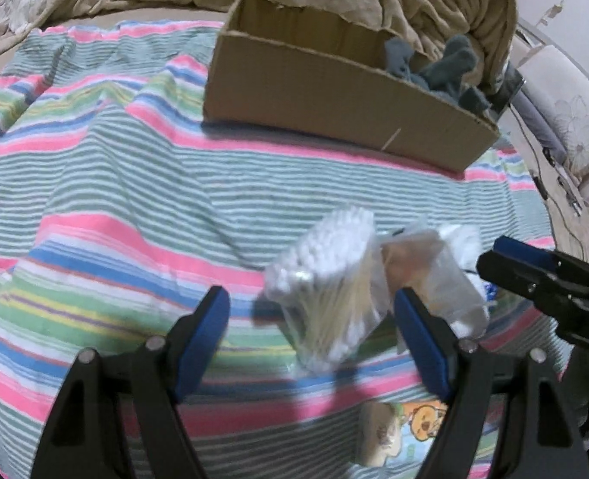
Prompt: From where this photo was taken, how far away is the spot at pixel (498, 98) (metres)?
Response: Maybe 0.513 m.

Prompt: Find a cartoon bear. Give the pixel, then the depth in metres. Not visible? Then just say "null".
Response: (397, 428), 0.121 m

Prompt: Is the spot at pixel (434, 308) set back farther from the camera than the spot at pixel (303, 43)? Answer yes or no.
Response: no

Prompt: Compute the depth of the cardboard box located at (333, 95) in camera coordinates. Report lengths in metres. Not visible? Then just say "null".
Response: Maybe 0.150 m.

